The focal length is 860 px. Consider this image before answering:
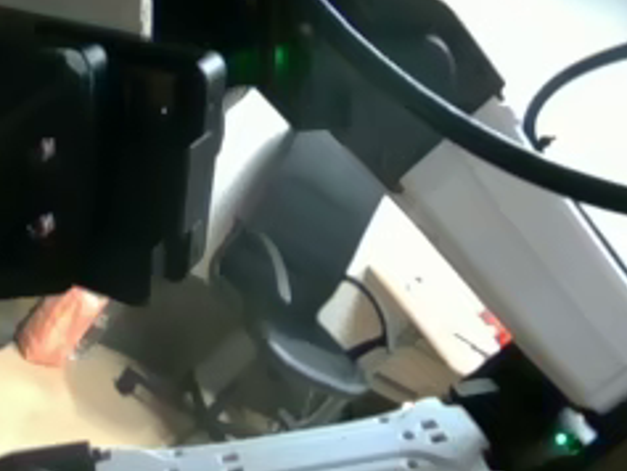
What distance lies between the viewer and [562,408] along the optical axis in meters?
0.454

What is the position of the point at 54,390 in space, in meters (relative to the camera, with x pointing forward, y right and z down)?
(2.550, -0.798, 0.477)

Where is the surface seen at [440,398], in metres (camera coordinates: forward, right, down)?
(0.476, 0.065, 0.087)

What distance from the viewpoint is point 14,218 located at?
20.0 cm

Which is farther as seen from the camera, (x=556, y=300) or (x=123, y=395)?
(x=123, y=395)

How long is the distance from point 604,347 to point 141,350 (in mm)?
2809

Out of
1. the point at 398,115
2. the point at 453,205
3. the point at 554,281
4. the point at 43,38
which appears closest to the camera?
the point at 43,38

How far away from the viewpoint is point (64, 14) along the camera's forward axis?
0.222m

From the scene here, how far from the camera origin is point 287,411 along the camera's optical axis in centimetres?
328.3

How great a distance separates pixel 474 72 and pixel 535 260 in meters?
0.101

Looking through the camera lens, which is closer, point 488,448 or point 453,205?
point 453,205

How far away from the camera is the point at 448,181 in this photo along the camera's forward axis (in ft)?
1.142

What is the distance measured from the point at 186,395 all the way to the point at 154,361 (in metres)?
0.175

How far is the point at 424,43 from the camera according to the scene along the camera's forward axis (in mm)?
303

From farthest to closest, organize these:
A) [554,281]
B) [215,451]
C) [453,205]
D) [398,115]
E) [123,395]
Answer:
[123,395], [215,451], [554,281], [453,205], [398,115]

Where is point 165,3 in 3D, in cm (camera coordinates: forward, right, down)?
(27.5, -4.8, -7.5)

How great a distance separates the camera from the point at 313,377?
112.30 inches

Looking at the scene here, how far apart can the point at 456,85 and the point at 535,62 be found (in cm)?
313.7

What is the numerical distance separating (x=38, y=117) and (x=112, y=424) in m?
2.587

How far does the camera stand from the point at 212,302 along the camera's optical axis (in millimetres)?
3077

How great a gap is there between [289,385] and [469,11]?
4.771 ft

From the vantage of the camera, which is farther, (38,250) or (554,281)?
(554,281)

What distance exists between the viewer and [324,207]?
2900 millimetres
